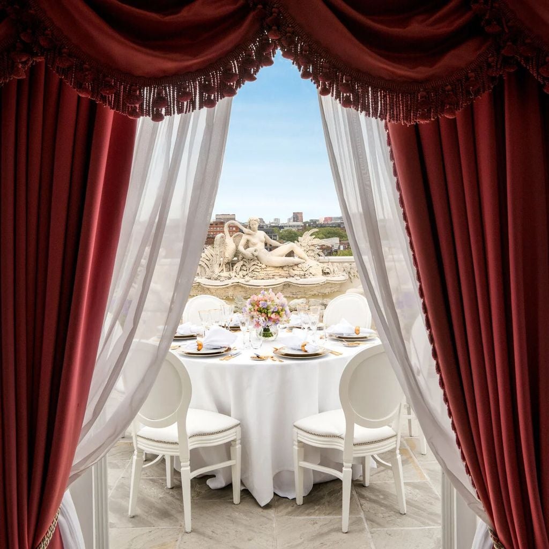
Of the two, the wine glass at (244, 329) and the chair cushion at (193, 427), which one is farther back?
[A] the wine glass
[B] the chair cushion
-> A
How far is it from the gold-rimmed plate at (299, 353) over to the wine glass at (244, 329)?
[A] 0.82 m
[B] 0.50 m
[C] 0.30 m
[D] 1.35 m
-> B
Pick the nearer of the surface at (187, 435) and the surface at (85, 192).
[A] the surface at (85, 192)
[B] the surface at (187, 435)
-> A
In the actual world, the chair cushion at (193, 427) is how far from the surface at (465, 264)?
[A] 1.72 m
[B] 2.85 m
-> A
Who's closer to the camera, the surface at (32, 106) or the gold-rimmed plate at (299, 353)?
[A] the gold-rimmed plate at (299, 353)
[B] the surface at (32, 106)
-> B
